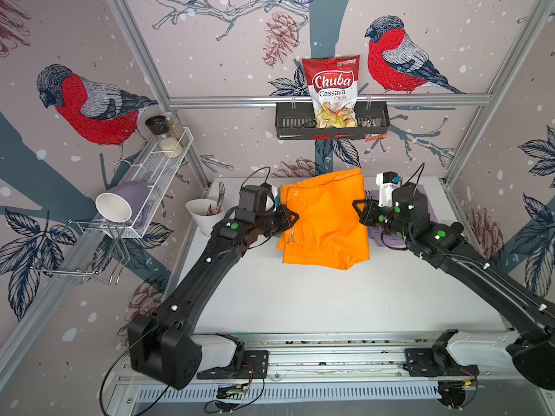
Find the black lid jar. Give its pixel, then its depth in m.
(160, 129), 0.795 m
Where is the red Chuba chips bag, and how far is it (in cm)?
(335, 101), 85.4 cm
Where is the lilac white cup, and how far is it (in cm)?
(121, 204), 61.9 cm
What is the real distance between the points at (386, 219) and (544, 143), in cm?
56.7
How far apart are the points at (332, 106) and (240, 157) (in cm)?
52.5
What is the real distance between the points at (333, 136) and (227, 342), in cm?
70.7
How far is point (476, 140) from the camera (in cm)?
106.3
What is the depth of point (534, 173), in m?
0.789
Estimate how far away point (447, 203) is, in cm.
116.1
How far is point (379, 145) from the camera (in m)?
1.162
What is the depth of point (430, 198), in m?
1.152
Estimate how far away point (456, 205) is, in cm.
120.5
